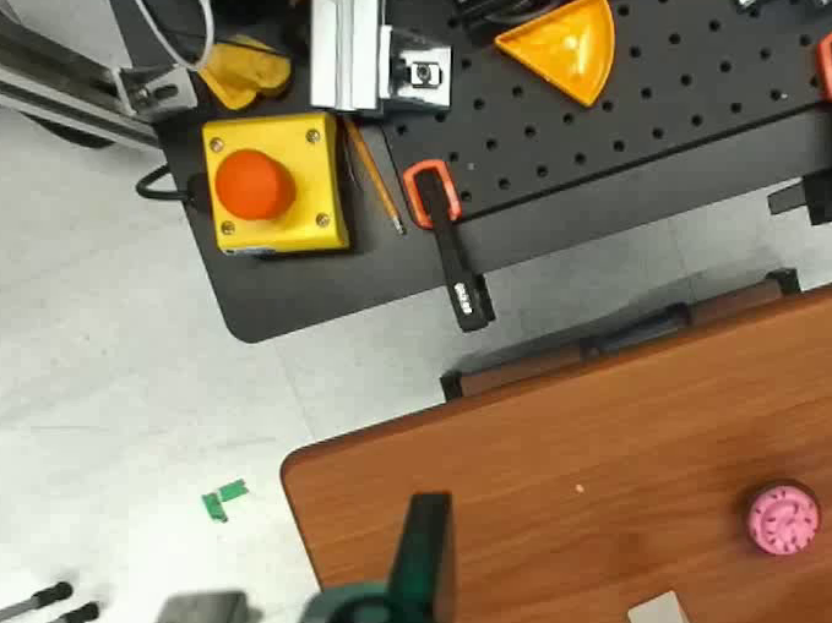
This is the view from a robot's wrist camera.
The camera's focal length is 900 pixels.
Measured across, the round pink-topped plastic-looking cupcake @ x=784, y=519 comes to 4.8 centimeters.
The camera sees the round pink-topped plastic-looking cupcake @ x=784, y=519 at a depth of 59.3 centimeters.
